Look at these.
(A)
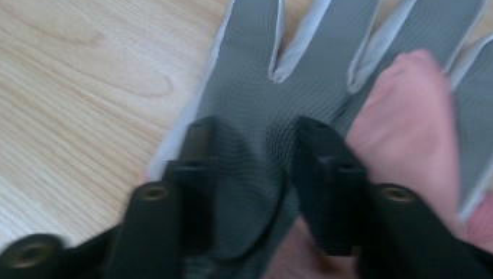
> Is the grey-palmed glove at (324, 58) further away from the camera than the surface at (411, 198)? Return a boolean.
True
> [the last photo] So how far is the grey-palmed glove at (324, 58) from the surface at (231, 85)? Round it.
~4 centimetres
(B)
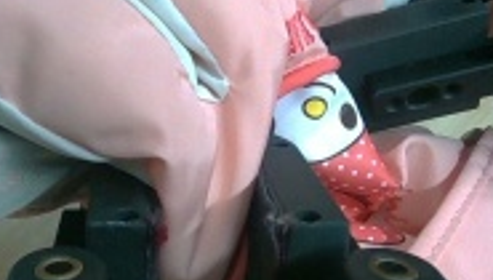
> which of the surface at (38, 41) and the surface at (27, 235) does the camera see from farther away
The surface at (27, 235)
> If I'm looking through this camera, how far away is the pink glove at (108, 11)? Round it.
~7 centimetres
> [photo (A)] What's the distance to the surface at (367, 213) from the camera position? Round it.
~7 centimetres
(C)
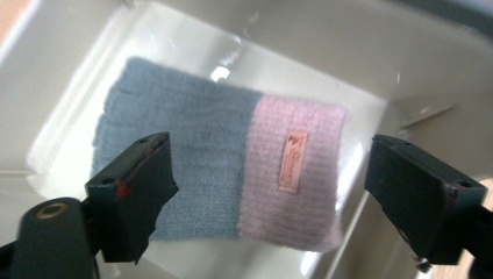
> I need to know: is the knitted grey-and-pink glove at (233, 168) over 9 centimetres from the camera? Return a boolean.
True
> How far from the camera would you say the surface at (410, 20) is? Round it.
~11 centimetres
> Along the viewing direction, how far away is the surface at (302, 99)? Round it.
~18 centimetres
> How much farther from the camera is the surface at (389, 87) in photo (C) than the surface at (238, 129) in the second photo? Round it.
8 centimetres
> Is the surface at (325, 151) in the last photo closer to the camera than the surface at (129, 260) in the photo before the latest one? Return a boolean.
False
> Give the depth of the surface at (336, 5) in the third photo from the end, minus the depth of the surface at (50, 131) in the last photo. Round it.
-7 centimetres
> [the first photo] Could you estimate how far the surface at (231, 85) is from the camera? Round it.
~10 centimetres
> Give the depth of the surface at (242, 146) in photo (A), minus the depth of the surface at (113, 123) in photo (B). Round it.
3 centimetres
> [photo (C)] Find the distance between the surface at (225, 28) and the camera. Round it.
~20 centimetres
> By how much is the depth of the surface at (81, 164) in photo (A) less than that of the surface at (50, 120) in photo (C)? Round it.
7 centimetres
